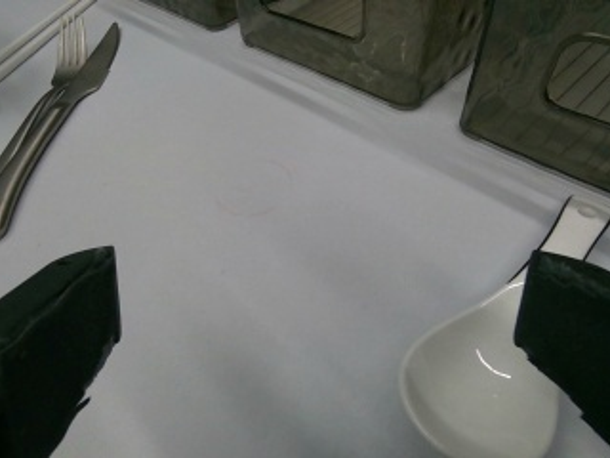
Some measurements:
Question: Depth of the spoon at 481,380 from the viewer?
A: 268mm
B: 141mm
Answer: B

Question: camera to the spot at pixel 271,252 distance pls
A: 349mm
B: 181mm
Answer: B

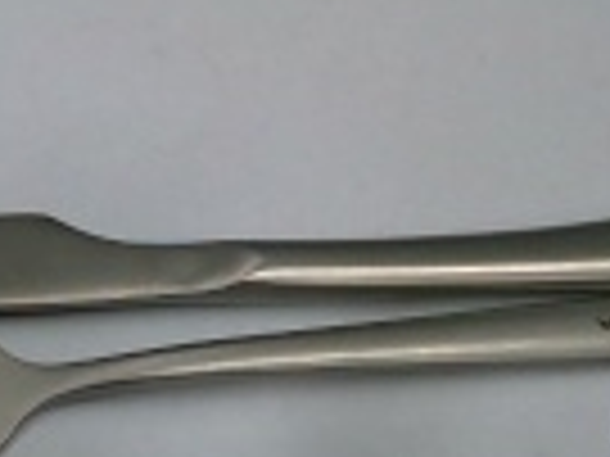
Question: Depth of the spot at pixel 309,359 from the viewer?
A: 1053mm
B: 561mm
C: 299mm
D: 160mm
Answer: D

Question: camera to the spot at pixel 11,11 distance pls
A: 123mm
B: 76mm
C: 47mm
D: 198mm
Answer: D

